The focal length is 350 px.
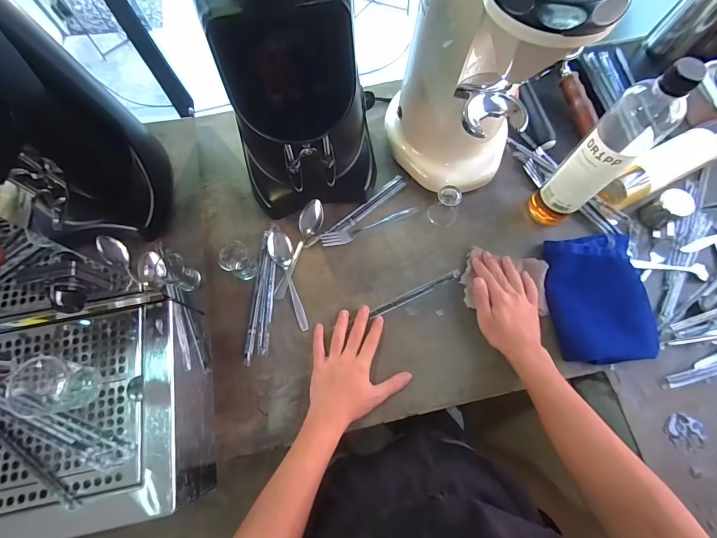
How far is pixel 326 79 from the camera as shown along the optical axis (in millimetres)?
339

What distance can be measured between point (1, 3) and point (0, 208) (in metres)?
0.282

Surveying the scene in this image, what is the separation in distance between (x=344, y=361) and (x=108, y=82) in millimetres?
1293

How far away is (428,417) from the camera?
3.973ft

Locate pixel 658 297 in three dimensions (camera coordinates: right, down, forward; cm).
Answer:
(46.5, 4.4, 54.2)

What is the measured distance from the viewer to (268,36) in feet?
1.014

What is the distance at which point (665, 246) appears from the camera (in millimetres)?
566

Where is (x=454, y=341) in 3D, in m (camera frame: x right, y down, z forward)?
(0.145, 0.109, 0.529)

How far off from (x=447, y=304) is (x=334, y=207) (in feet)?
0.790

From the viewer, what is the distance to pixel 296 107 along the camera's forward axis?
1.150 feet

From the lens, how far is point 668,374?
504 mm

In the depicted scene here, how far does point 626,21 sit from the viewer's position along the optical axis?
988 mm

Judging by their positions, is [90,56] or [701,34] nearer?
[701,34]

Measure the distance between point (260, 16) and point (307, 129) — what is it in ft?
0.335

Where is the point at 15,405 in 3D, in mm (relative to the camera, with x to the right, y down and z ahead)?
(-330, 132, 336)

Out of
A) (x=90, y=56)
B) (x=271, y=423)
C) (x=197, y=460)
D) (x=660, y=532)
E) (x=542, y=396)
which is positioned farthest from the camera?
(x=90, y=56)

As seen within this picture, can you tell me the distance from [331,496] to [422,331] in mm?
250

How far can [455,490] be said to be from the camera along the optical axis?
13.95 inches

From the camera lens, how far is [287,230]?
1.905 ft

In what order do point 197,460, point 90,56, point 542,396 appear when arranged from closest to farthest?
point 197,460 < point 542,396 < point 90,56

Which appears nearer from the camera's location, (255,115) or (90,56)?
(255,115)

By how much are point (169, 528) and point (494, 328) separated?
1.284 m
